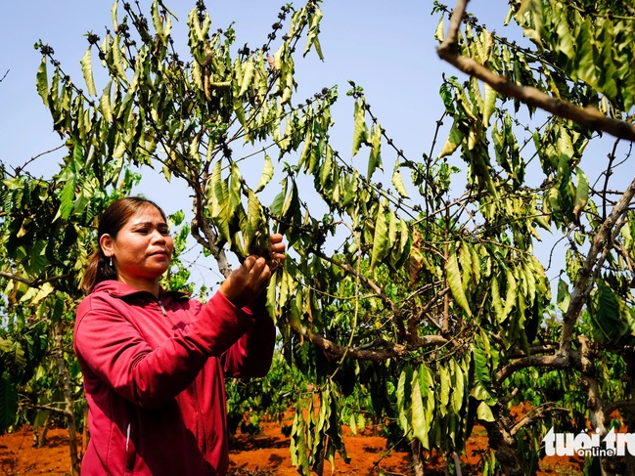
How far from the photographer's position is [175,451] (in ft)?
4.01

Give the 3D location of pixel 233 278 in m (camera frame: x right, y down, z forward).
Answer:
(-0.19, 0.09, 1.19)

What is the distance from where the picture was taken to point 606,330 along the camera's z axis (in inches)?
92.6

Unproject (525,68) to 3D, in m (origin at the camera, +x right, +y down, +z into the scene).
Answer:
(0.89, -0.72, 2.30)

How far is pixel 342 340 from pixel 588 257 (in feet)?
4.91

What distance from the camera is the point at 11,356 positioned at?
299 centimetres

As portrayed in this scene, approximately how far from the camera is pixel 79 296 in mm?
4055

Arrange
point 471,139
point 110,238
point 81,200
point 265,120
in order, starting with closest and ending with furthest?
point 110,238, point 471,139, point 81,200, point 265,120

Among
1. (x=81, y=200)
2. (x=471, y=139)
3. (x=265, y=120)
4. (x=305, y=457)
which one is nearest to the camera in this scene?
(x=471, y=139)

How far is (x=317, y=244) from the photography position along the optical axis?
8.67ft

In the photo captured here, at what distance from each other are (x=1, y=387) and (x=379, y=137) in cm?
239

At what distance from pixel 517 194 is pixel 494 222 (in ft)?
1.24

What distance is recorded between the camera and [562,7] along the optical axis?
4.49 feet

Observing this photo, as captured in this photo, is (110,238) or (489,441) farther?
(489,441)

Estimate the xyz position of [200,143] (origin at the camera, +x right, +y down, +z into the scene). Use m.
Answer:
(-0.79, -0.64, 3.56)

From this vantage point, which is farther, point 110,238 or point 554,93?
point 554,93

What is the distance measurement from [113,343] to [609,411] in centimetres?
261

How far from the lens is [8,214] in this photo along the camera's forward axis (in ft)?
8.17

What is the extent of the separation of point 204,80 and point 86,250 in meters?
1.38

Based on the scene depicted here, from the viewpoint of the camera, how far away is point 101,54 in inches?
109

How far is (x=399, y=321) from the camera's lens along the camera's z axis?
2.73 m

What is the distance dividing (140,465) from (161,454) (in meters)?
0.05

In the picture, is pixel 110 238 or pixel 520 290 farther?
pixel 520 290
